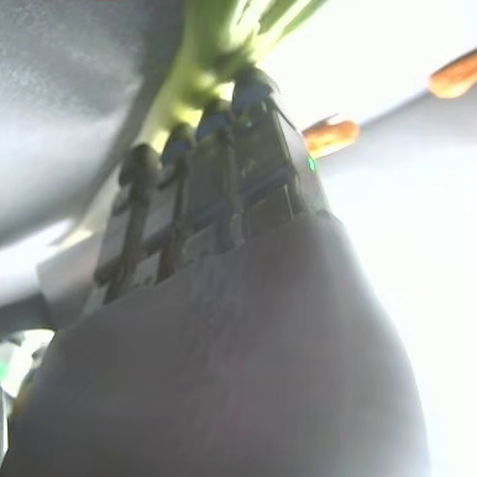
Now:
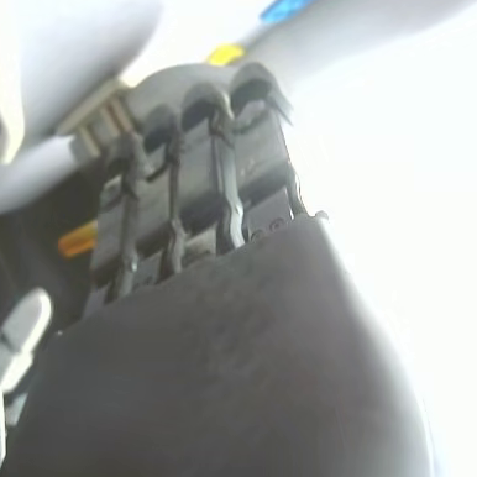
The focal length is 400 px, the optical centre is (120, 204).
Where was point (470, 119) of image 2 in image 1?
[446, 264]
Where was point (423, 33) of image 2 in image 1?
[404, 193]
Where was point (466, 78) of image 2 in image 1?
[441, 231]
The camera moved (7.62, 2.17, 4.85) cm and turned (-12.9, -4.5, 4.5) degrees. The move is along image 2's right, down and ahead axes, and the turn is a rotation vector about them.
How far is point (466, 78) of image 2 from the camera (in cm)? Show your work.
Match in image 1: (441, 231)
Lens distortion: too large to triangulate
Estimated depth ≈ 37.9 cm
